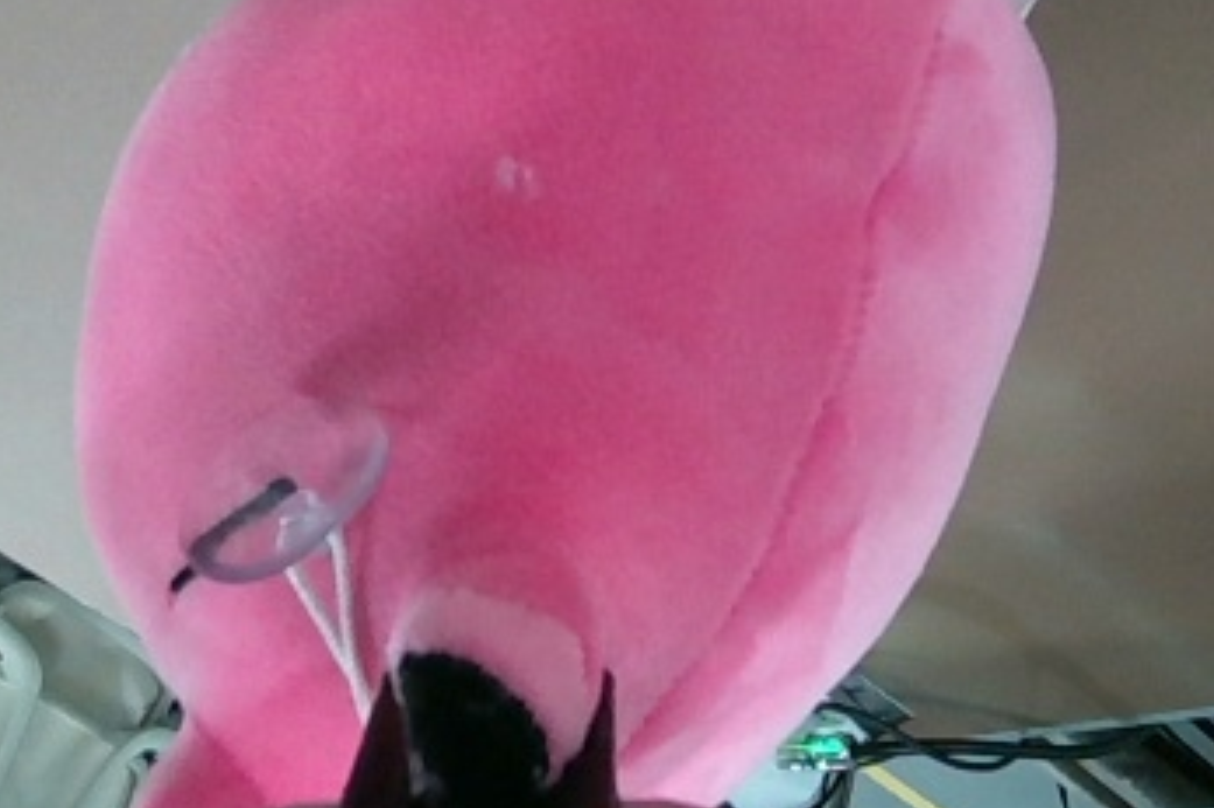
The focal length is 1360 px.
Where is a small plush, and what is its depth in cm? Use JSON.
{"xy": [572, 243], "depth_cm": 16.2}
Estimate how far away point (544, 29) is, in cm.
17.2
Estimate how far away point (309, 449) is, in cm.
15.3
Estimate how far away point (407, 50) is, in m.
0.170
